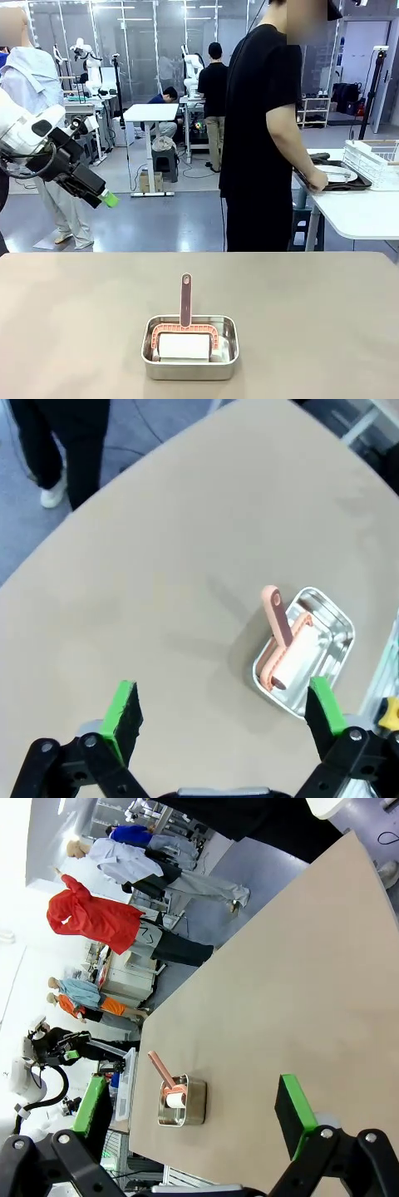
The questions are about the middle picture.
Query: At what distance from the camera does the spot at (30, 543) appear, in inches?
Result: About 48.4 inches.
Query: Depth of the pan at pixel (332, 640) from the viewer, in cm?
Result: About 48.7 centimetres.
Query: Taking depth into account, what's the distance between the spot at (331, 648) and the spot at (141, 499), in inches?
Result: About 16.0 inches.
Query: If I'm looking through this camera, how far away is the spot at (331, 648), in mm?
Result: About 475 millimetres.
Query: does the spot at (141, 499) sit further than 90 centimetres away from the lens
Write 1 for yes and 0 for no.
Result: 0
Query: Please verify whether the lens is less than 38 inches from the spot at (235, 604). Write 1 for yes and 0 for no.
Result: 1
